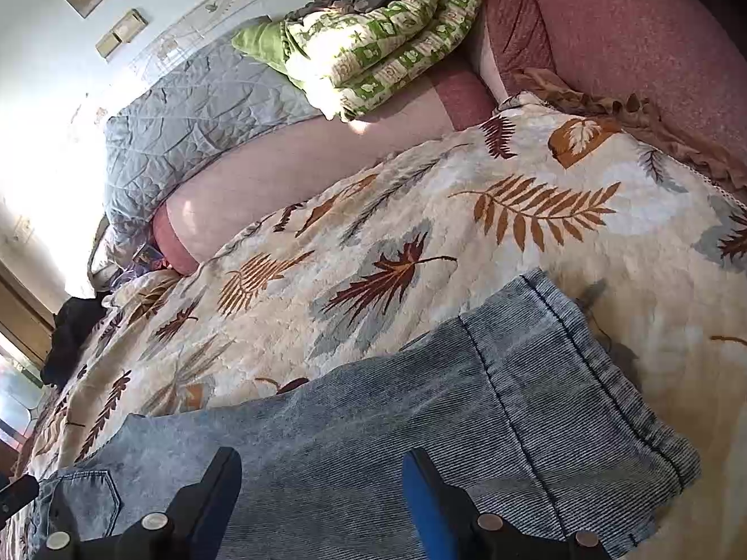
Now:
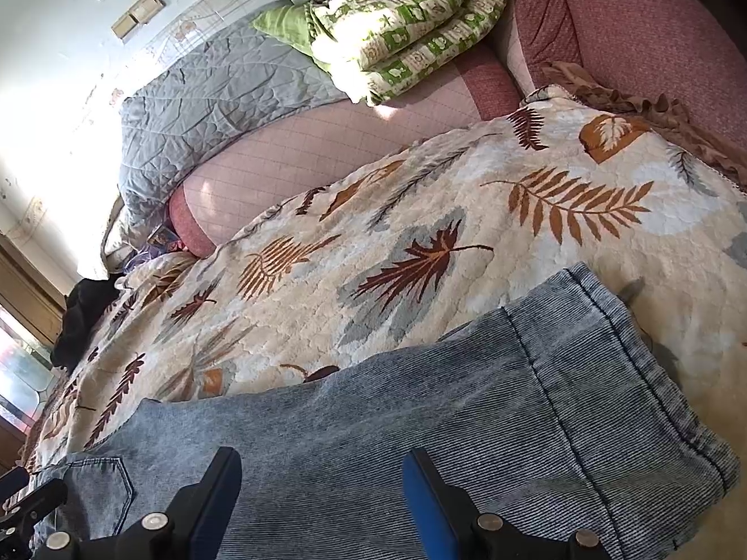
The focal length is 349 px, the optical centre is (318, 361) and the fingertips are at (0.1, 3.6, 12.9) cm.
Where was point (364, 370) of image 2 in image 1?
[329, 380]
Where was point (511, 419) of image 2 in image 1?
[464, 423]
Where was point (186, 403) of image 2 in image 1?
[168, 417]
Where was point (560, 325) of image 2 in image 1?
[515, 330]
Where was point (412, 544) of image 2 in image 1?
[367, 542]
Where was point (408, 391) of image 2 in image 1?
[369, 399]
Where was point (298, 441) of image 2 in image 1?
[269, 449]
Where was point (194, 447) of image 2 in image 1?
[175, 459]
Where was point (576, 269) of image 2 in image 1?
[531, 275]
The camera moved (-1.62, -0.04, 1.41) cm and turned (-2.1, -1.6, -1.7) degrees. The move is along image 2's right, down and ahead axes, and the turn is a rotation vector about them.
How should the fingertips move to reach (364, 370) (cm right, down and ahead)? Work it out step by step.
Same point in image 1: (329, 380)
Lens distortion: small
Corrected for the turn = (329, 380) rotated by (2.1, 1.6, 1.7) degrees = (338, 368)
Parallax in x = 338 - 364 = -26 px
Pixels from centre = 338 - 318 = 20 px
Depth = (focal length * move right - pixels from centre * move ahead) / parallax = (349 * (-1.62) - 20 * 1.41) / (-26) = (-565.38 - 28.2) / (-26) = -593.58 / (-26) = 22.8 cm
Right of the camera = (x - centre x) * depth / focal length = (364 - 318) * 22.8 / 349 = 3.0 cm
Down from the camera = (y - centre y) * depth / focal length = (370 - 361) * 22.8 / 349 = 0.6 cm
From the fingertips = (right, down, depth) - fingertips = (3.0, 0.6, 22.8) - (0.1, 3.6, 12.9) = (2.9, -3.0, 9.9) cm
Is that point where the fingertips would close? no
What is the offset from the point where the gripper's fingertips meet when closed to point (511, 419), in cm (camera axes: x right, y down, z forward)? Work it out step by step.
Same point in image 1: (464, 423)
Lens distortion: too large to triangulate
Depth by eye ≈ 15.1 cm
Right of the camera ≈ 9.5 cm
Down from the camera ≈ 2.8 cm
From the fingertips = (right, down, depth) - fingertips = (9.5, 2.8, 15.1) - (0.1, 3.6, 12.9) = (9.4, -0.8, 2.2) cm
Is that point where the fingertips would close? no
